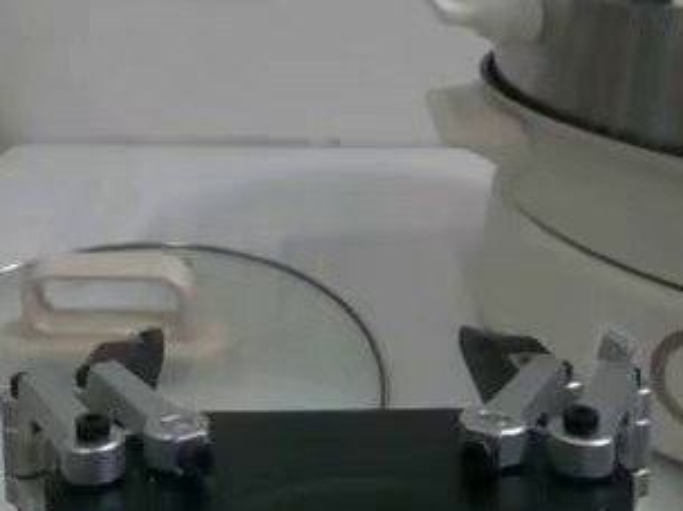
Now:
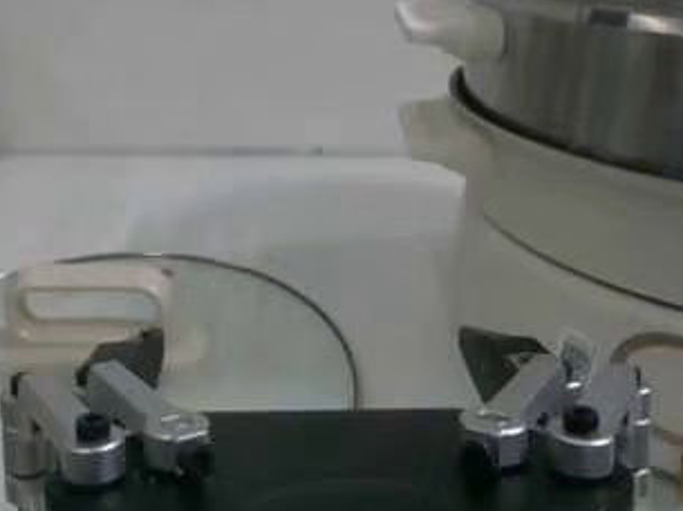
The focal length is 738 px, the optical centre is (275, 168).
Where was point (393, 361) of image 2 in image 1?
[419, 356]
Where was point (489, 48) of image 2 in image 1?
[525, 29]
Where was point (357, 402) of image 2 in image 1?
[383, 397]
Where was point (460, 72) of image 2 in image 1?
[491, 57]
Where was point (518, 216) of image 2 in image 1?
[555, 205]
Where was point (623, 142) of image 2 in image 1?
[666, 126]
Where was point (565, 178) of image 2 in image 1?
[607, 165]
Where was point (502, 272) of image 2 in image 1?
[537, 264]
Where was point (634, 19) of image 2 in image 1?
out of view
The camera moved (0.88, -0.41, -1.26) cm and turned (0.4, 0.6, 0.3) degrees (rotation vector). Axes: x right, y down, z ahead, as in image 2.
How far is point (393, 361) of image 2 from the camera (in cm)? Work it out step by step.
Match in image 1: (419, 356)
Lens distortion: small
Without the rotation = (419, 356) rotated by (-0.4, -0.6, -0.3) degrees = (412, 360)
Disparity in x = 412 - 393 = 19 px
Pixels from centre = 412 - 275 = 137 px
Depth = (focal length * move right - pixels from centre * move ahead) / disparity = (738 * 0.88 - 137 * (-1.26)) / 19 = (649.44 - (-172.62)) / 19 = 822.06 / 19 = 43.3 cm
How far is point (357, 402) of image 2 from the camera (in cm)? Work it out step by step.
Match in image 1: (383, 397)
Lens distortion: small
Without the rotation = (383, 397) rotated by (-0.4, -0.6, -0.3) degrees = (377, 402)
Disparity in x = 377 - 357 = 20 px
Pixels from centre = 377 - 275 = 102 px
Depth = (focal length * move right - pixels from centre * move ahead) / disparity = (738 * 0.88 - 102 * (-1.26)) / 20 = (649.44 - (-128.52)) / 20 = 777.96 / 20 = 38.9 cm
